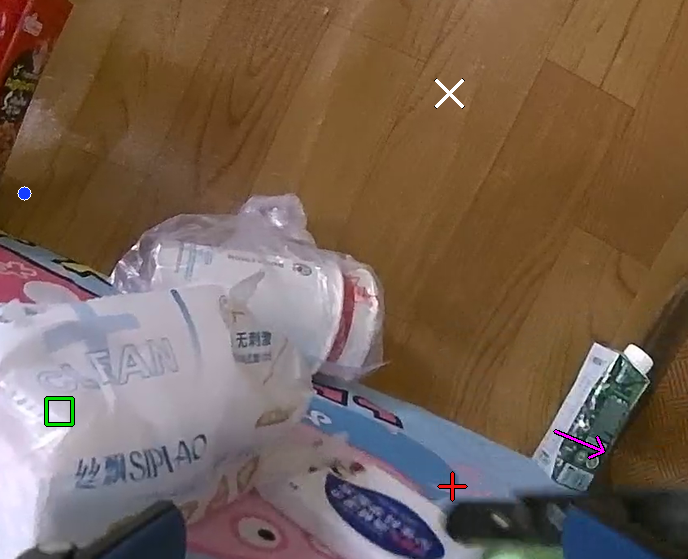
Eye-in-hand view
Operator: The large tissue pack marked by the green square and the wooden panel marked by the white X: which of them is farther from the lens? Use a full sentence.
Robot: As for the large tissue pack marked by the green square and the wooden panel marked by the white X, the farther away is the wooden panel.
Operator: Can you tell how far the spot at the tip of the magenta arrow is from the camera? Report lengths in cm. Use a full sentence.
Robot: From where the picture was taken, the spot at the tip of the magenta arrow is about 45.8 cm away.
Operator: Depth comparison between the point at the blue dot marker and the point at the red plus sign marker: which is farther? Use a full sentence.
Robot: Checking the point at the blue dot marker against the point at the red plus sign marker, the farther from the camera turns out to be the point at the blue dot marker.
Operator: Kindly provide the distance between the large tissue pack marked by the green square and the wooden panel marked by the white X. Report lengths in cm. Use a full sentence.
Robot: Going straight from the large tissue pack marked by the green square to the wooden panel marked by the white X covers 42.6 cm.
